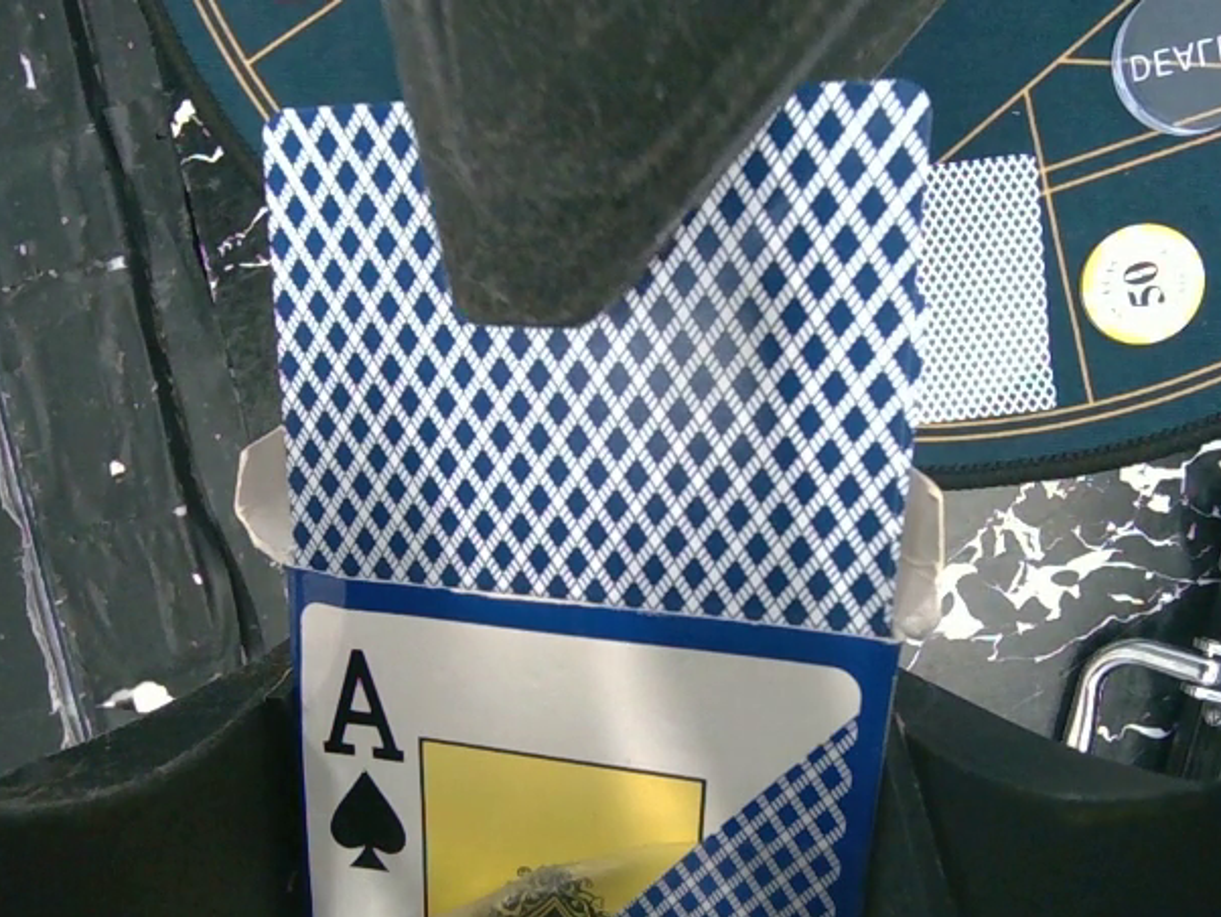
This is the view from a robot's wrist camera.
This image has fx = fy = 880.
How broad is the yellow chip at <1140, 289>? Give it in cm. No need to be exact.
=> Close to 4 centimetres.
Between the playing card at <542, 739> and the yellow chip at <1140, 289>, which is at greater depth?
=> It would be the yellow chip.
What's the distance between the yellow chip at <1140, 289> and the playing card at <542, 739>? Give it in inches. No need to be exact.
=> About 12 inches.
